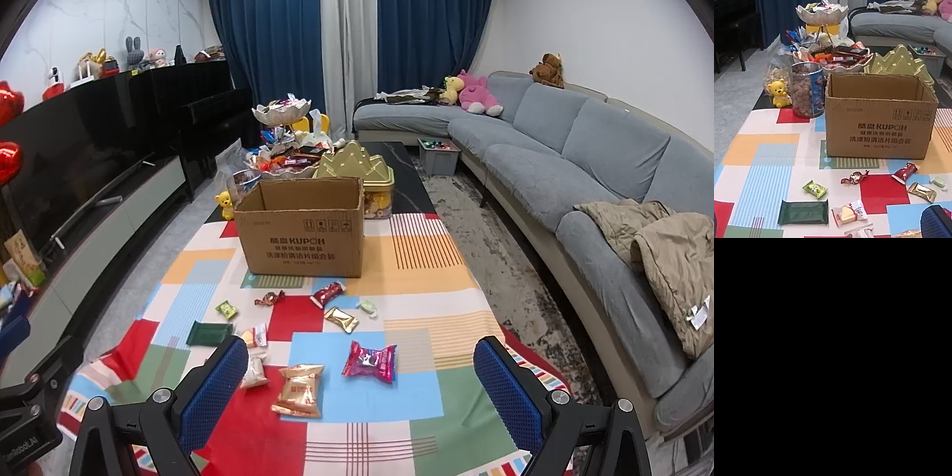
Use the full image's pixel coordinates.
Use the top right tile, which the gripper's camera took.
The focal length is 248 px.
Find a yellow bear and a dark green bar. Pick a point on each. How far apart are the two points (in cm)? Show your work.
Yellow bear: pixel (779, 93), depth ≈ 75.7 cm
Dark green bar: pixel (803, 211), depth ≈ 43.9 cm
Offset across the image ≈ 28.6 cm
Depth offset = 75.7 - 43.9 = 31.8 cm
Straight-line distance = sqrt(offset across the image^2 + depth offset^2) = sqrt(28.6^2 + 31.8^2) = 42.8 cm
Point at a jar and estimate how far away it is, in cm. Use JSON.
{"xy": [806, 89], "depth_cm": 66.4}
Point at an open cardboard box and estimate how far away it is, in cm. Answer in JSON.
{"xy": [880, 120], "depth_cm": 49.6}
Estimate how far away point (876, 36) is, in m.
2.053
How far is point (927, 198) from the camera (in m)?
0.446
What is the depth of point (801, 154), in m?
0.590
